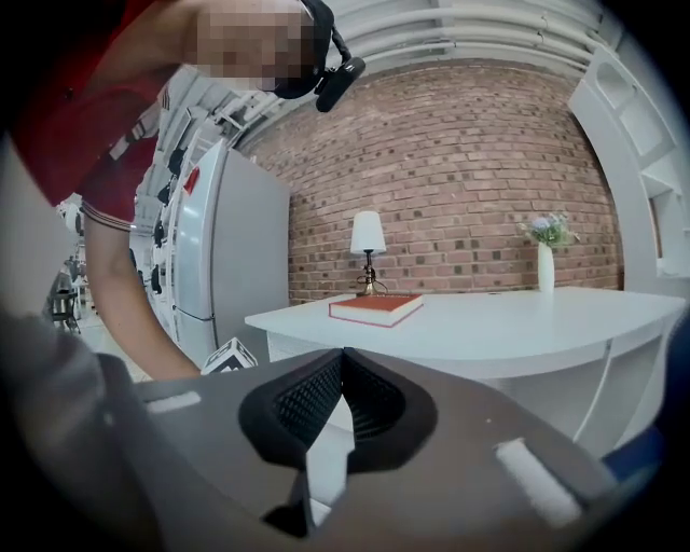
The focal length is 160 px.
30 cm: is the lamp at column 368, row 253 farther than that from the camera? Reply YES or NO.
YES
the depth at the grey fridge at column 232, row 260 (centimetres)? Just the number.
66.9
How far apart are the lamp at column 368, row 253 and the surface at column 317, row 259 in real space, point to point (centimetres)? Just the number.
41.6
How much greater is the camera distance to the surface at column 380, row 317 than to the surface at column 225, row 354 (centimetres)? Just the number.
14.4
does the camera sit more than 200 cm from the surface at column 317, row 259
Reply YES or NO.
NO
